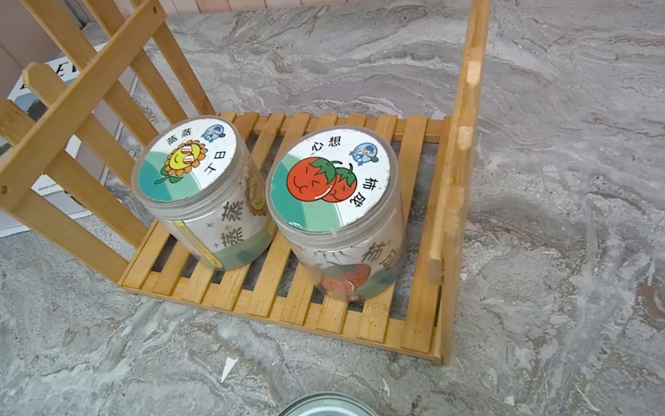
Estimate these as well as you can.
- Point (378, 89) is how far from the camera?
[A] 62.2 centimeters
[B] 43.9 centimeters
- [B]
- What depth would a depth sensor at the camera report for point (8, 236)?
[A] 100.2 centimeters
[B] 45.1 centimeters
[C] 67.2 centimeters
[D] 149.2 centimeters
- [B]
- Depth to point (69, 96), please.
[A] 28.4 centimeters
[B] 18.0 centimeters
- [A]
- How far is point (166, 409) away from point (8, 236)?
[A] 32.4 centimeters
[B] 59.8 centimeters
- [A]
